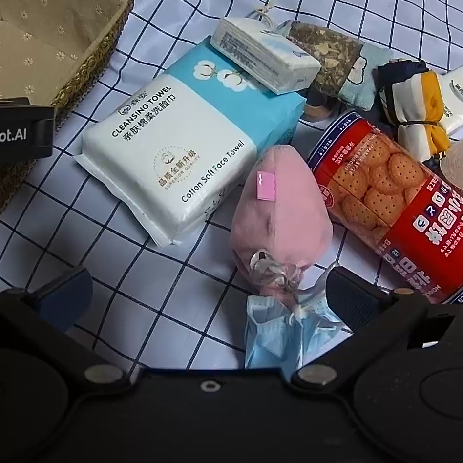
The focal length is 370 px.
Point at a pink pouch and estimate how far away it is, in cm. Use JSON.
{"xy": [280, 237], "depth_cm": 20.5}
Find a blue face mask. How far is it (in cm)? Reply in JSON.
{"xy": [283, 336], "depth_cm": 17.9}
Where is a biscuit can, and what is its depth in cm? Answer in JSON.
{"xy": [443, 247], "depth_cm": 19.1}
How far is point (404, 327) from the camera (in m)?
0.075
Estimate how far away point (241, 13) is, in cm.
34.1
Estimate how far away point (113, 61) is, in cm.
32.5
